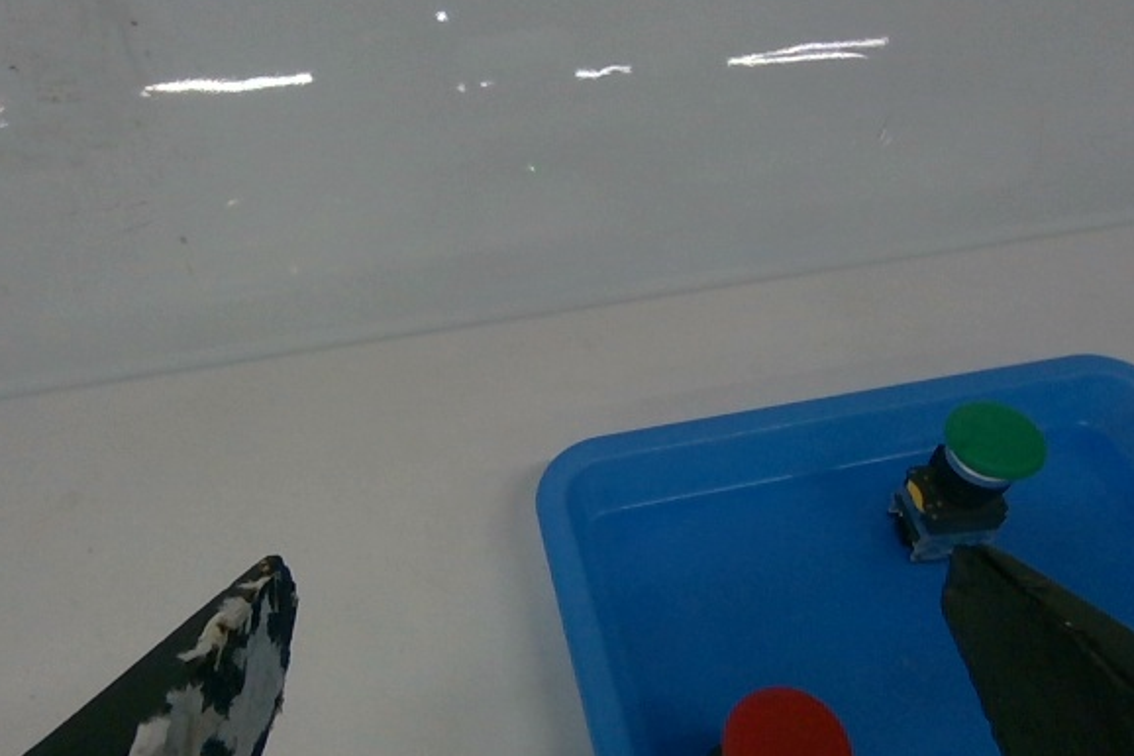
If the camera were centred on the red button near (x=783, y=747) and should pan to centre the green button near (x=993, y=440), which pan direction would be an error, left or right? Left
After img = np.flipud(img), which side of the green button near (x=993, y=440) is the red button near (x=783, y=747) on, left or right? Left
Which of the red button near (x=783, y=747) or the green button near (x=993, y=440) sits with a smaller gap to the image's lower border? The red button
